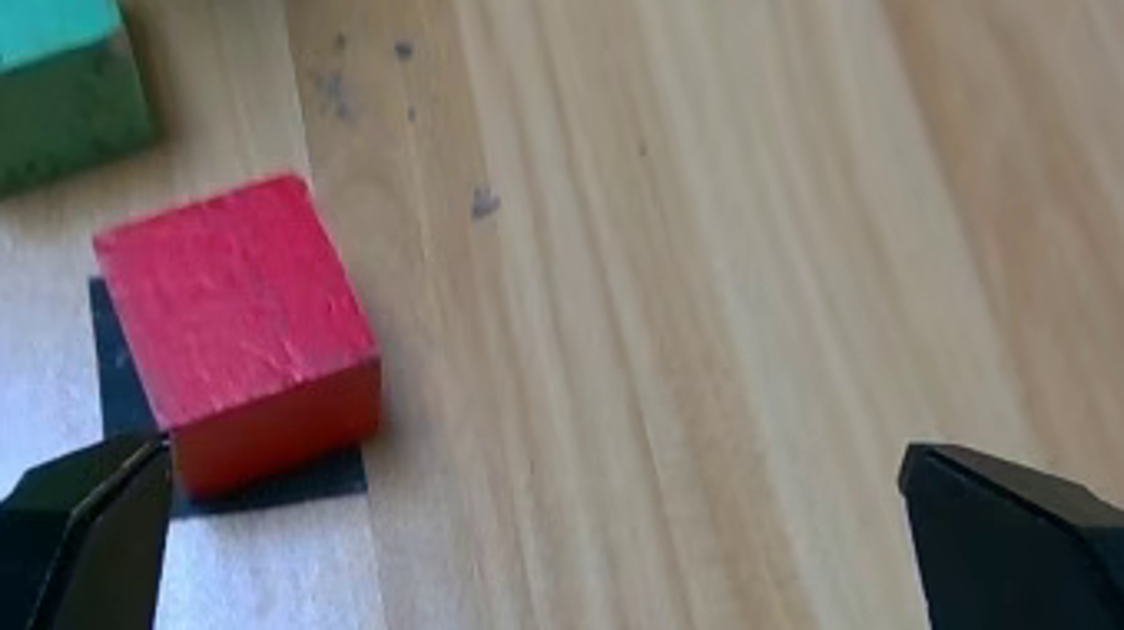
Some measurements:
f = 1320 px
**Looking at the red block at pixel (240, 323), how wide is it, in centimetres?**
Approximately 4.0 centimetres.

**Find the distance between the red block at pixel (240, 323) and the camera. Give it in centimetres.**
Close to 22.5 centimetres.

